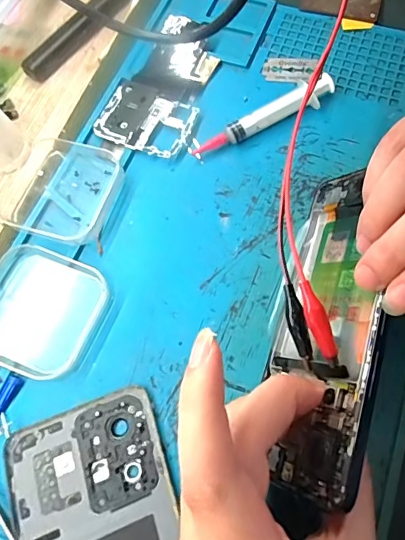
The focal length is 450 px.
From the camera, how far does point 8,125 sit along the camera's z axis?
29.6 centimetres

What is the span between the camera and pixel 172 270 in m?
0.28

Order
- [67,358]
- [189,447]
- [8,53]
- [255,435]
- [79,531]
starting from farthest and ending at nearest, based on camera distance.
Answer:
[8,53]
[67,358]
[79,531]
[255,435]
[189,447]

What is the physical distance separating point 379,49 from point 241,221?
16.8cm

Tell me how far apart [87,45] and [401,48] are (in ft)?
0.79

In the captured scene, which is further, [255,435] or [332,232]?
[332,232]

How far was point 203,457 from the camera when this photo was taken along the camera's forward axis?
0.510 feet

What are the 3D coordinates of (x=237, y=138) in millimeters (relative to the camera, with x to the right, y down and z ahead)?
(23, -87, 289)

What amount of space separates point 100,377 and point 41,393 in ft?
0.10

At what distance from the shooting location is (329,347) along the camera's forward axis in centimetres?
20.1

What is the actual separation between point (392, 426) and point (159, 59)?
27.8 centimetres

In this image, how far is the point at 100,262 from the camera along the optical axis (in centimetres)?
29.0

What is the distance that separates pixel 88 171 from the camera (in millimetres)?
302

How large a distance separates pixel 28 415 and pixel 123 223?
0.11 meters

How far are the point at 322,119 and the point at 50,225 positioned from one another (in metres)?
0.19

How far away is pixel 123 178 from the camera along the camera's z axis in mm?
300

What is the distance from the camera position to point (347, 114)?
289mm

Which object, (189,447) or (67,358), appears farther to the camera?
(67,358)

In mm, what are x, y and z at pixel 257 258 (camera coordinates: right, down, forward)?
(34, -8, 273)

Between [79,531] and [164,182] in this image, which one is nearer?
[79,531]

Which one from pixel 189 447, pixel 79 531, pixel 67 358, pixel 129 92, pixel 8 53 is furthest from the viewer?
pixel 8 53

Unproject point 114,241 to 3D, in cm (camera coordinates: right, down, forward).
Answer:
(-5.3, -2.0, 29.1)

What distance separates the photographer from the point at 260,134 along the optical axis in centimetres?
29.4
